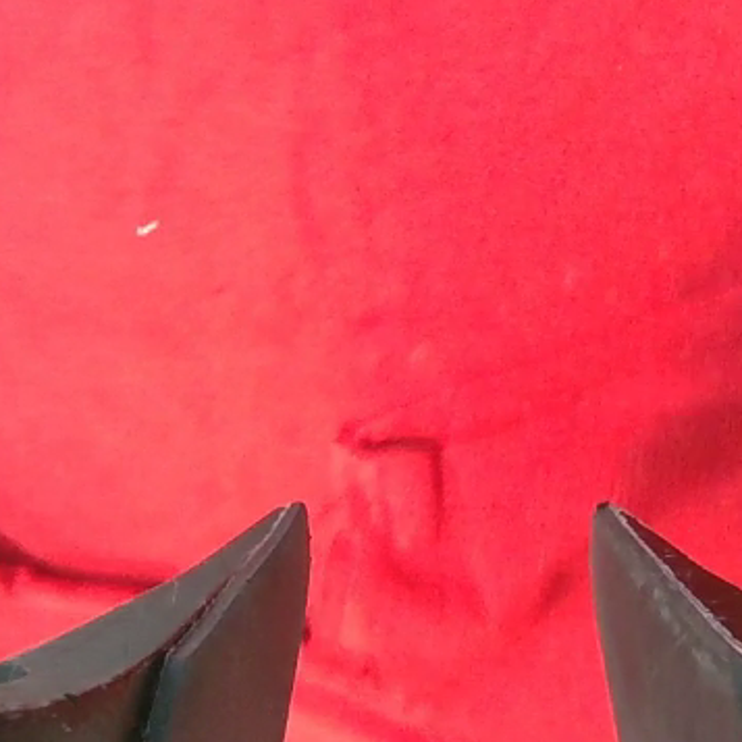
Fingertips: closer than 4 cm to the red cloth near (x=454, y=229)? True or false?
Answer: false
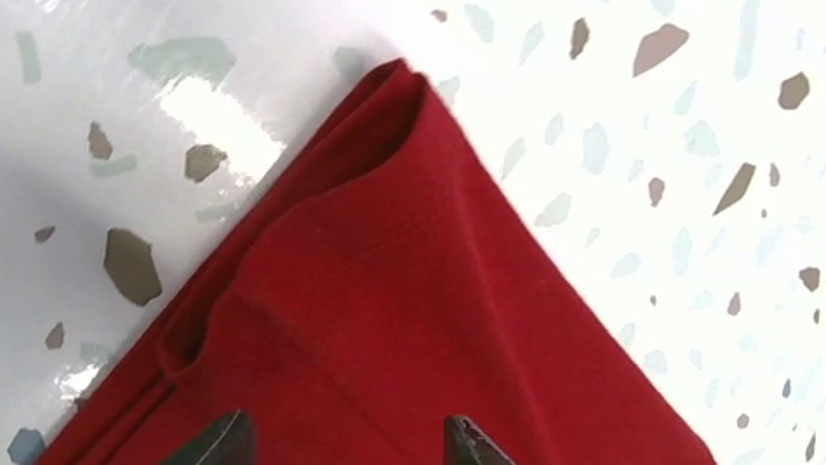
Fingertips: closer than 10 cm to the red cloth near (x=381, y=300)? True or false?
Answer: true
